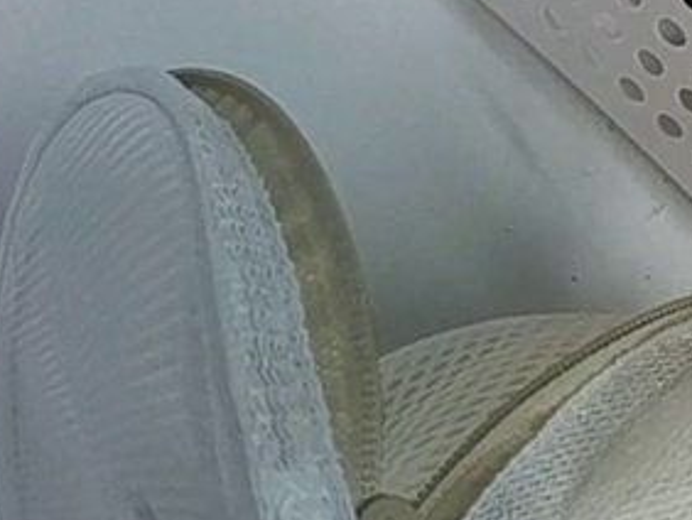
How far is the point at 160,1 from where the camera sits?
0.809 feet

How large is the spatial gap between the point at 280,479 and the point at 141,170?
0.055 metres

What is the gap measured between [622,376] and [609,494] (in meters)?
0.015

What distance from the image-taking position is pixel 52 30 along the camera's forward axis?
0.242 meters

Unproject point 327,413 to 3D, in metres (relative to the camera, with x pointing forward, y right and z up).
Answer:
(0.075, -0.002, -0.014)

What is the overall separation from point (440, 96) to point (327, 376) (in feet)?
0.572

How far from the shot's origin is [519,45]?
0.820 feet

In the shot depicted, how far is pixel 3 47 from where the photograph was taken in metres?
0.239

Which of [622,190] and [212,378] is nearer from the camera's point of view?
[212,378]

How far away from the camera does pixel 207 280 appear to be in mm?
85

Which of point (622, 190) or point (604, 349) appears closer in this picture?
point (604, 349)

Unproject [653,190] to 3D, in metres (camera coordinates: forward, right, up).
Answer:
(0.238, 0.092, 0.021)

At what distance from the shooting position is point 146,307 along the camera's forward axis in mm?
109

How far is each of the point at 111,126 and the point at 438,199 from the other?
125 mm

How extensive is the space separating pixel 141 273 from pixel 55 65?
0.153 meters

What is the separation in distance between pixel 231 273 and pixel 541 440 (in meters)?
0.037

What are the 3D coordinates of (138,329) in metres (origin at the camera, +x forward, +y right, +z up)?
(0.114, -0.029, -0.010)

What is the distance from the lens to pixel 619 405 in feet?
0.309

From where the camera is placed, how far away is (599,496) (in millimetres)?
88

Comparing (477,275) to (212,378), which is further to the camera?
(477,275)

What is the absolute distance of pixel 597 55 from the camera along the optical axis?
0.224 meters
